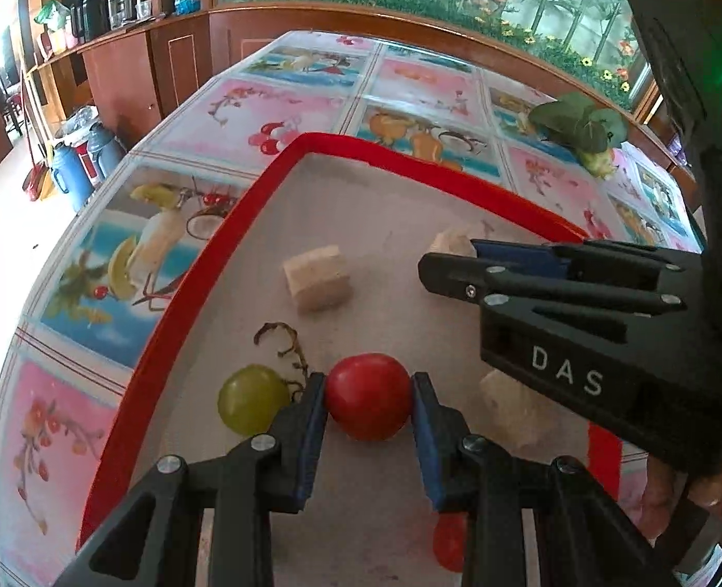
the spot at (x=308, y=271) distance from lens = 12.9 centimetres.
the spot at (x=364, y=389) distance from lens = 9.9 centimetres.
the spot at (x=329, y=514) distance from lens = 9.9 centimetres.
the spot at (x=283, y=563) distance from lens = 8.5 centimetres.
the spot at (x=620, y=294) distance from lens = 6.5 centimetres.
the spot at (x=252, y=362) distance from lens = 12.4 centimetres.
